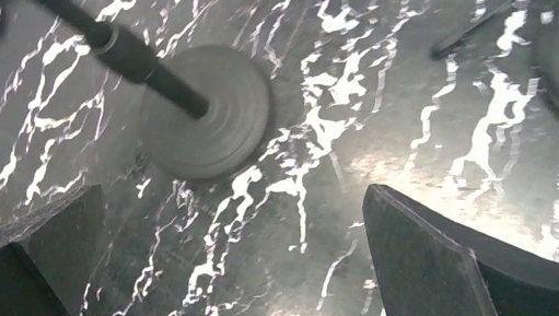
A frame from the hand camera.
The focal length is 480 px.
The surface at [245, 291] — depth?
34.0cm
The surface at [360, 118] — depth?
34.5cm
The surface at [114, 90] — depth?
39.2cm
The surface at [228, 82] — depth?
35.7cm
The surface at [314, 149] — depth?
34.7cm
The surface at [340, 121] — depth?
34.7cm
